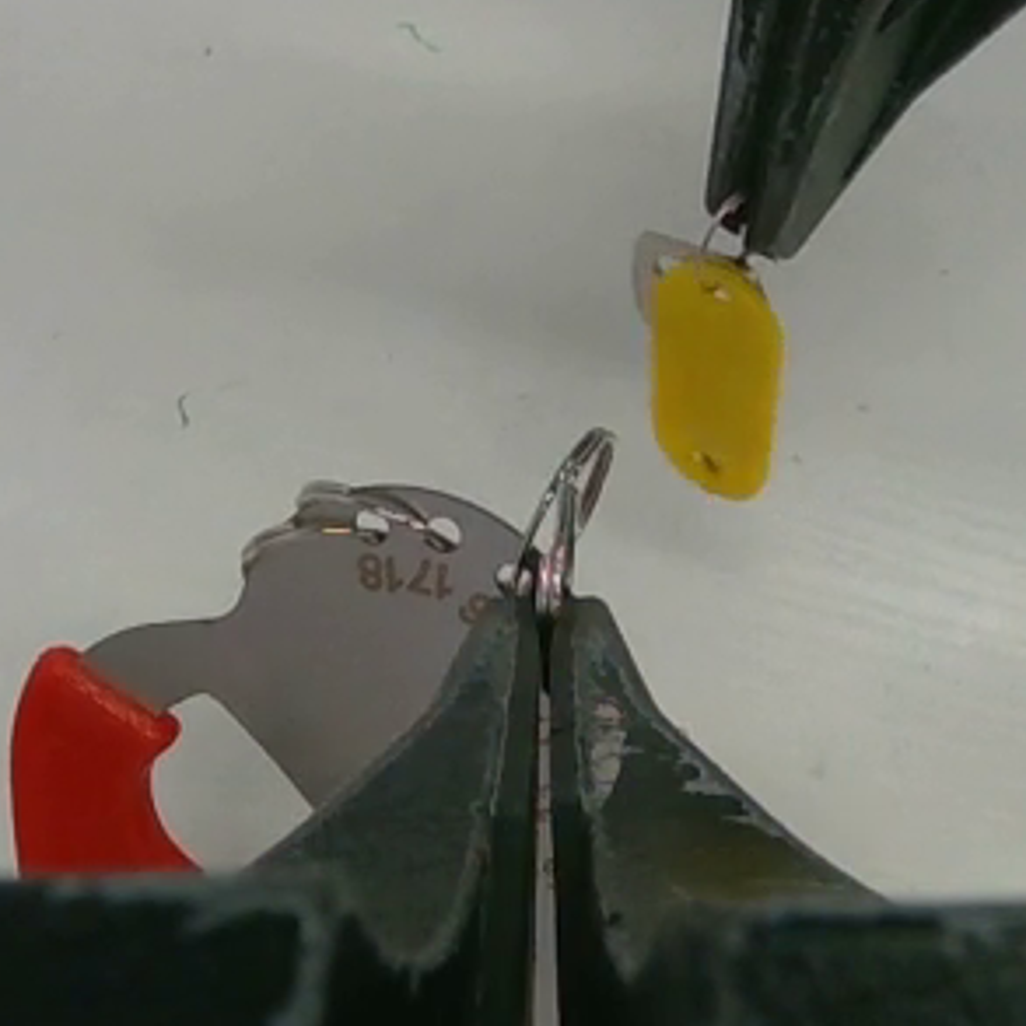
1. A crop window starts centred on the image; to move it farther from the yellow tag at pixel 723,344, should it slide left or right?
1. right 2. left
2. left
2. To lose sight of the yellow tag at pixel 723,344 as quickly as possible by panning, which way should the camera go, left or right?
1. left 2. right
1. left
